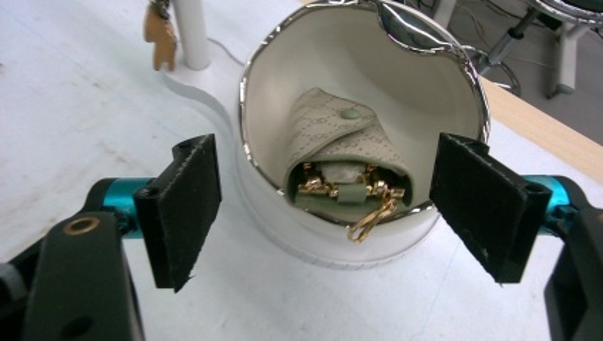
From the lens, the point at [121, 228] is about 74 mm away.
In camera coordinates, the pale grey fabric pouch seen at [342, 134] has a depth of 151 mm.
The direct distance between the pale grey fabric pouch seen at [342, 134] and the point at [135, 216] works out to 101 mm.
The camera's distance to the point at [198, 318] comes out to 181 mm.
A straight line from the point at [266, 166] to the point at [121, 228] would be 90 mm long.
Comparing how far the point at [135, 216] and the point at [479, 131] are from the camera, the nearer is the point at [135, 216].
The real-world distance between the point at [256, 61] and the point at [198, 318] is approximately 151 mm.
